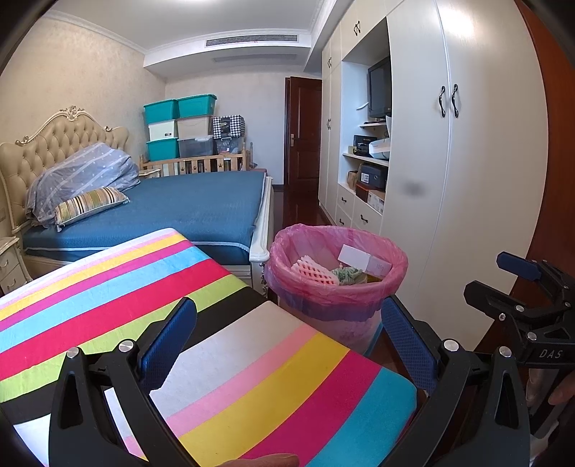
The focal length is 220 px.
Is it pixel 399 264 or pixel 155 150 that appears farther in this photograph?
pixel 155 150

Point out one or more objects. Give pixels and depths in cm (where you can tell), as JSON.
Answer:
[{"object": "pink bag liner", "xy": [337, 284]}, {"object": "striped tablecloth", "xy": [157, 293], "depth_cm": 28.6}]

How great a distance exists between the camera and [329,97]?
7.218 feet

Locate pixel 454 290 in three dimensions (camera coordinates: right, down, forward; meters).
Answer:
(0.574, 0.186, 0.603)

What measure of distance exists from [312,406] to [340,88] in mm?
2304

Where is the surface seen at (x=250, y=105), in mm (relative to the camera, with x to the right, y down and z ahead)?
(-725, -2393, 3469)

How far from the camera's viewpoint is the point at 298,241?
1.489 feet

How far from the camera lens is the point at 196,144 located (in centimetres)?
291.1

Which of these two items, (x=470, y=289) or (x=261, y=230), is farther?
(x=261, y=230)

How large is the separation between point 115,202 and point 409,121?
1.728 metres

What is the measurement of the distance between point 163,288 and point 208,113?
3303mm

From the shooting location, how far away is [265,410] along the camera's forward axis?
6.01 inches

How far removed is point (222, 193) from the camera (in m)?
1.342

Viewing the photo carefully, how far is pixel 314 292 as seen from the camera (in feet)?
0.938

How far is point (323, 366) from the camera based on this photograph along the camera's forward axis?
0.201m

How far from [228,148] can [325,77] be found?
1720 millimetres

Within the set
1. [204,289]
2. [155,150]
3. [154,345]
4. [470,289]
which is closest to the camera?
[154,345]

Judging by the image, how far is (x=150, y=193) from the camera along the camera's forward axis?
141.7cm
